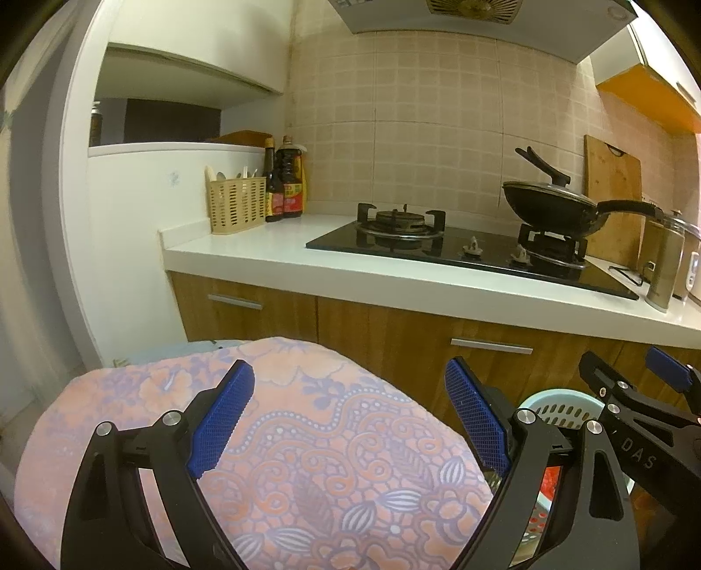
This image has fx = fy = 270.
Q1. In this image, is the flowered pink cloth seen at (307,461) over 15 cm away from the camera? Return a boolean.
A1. True

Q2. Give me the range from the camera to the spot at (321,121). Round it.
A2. Around 86 cm.

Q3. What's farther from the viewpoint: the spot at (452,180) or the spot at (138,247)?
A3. It's the spot at (452,180).

